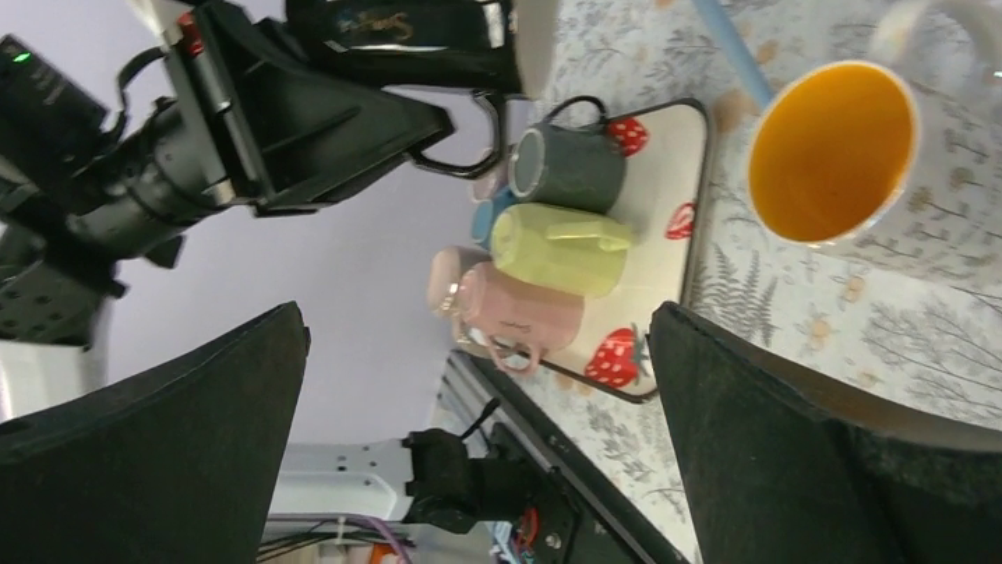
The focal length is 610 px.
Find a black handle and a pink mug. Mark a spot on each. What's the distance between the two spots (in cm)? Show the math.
Black handle: pixel (493, 102), depth ≈ 25.5 cm
Pink mug: pixel (525, 313), depth ≈ 60.4 cm
Offset in the image plane ≈ 13.9 cm
Depth offset = 60.4 − 25.5 = 34.9 cm
Straight-line distance = √(offset in the image plane² + depth offset²) = √(13.9² + 34.9²) = 37.6 cm
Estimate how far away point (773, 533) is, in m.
0.086
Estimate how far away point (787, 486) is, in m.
0.081
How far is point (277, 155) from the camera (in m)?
0.270
